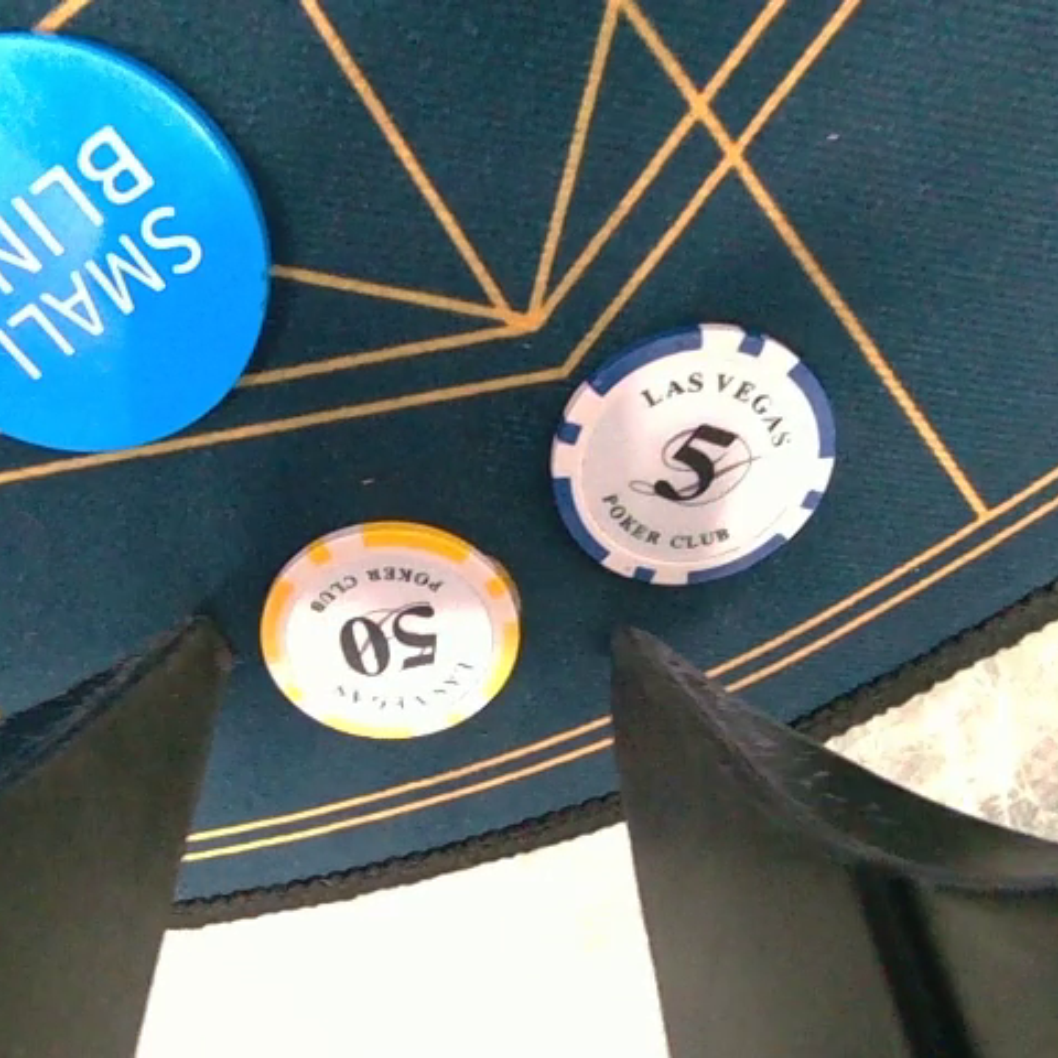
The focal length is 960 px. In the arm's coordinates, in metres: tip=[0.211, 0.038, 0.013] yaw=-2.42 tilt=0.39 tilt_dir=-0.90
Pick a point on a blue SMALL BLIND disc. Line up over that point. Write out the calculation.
Blue SMALL BLIND disc: at (51, 214)
Going straight down, the gripper lands at: (410, 643)
Offset right in the picture ≈ -0.042 m
Offset up in the picture ≈ 0.066 m
Picture right, in the arm's axes = (cos(yaw), sin(yaw)) = (cos(-2.42), sin(-2.42)) = (-0.751, -0.661)
Picture up, in the arm's axes = (-sin(yaw), cos(yaw)) = (0.661, -0.751)
Move = offset right × picture right + offset up × picture up = -0.042 × (-0.751, -0.661) + 0.066 × (0.661, -0.751) = (0.075, -0.022) m
Target = tip + move = (0.211, 0.038) + (0.075, -0.022) = (0.286, 0.016) m
Distance to move = √(0.075² + (-0.022)²) = 0.078 m
Already lined up (within 0.02 m)? 0.078 ≥ 0.02, so no
